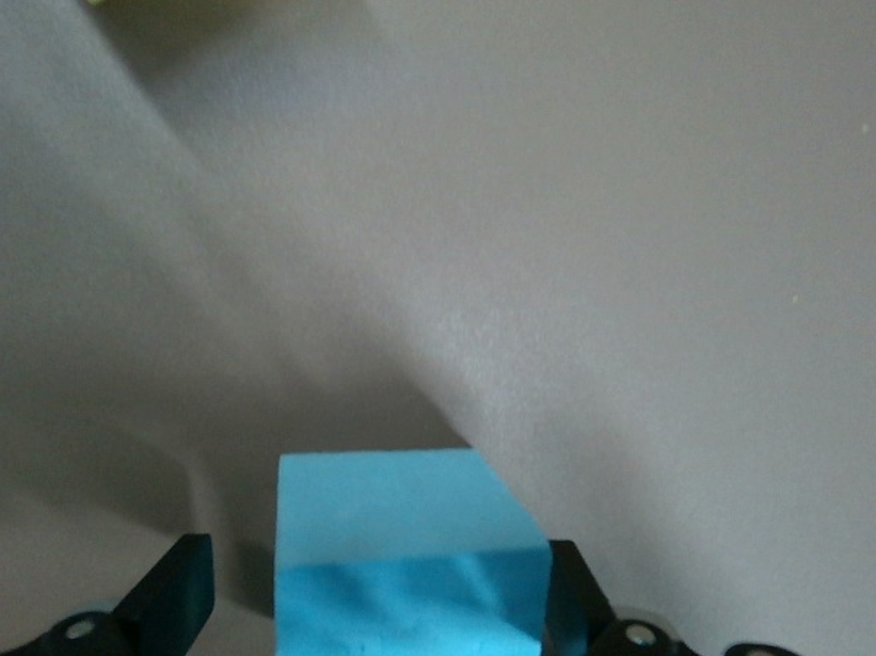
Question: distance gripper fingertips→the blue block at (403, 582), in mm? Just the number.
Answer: 48

